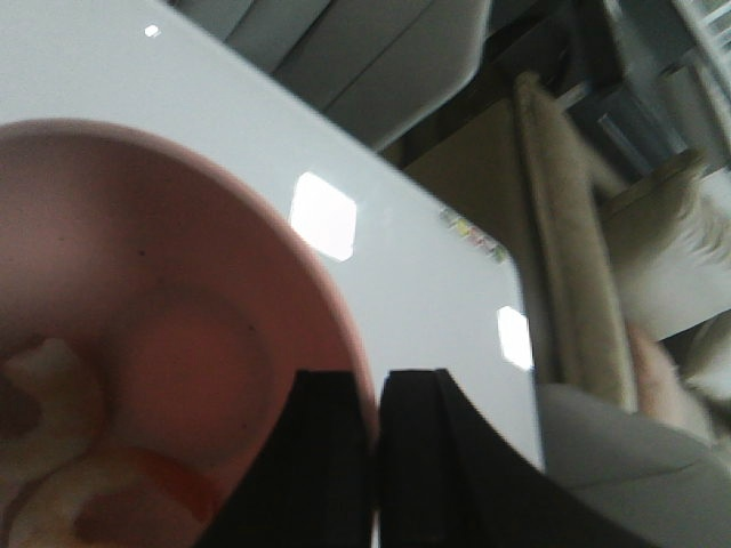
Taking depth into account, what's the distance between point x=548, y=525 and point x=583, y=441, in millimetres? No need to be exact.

about 742mm

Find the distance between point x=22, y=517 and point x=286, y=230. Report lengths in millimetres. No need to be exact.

about 109mm

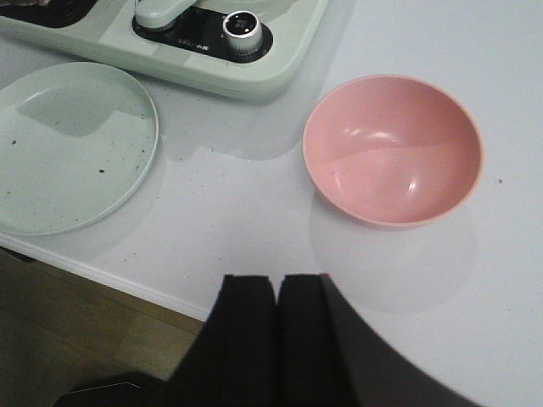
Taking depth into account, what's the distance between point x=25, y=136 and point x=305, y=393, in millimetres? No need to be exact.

about 423mm

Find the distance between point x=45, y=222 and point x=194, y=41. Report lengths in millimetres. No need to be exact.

about 206mm

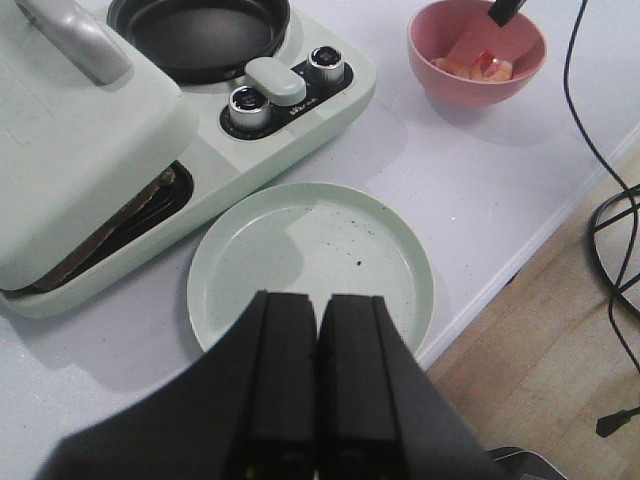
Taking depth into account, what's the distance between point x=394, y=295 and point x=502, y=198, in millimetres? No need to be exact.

about 146mm

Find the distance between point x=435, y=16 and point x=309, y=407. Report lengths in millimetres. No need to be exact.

about 511mm

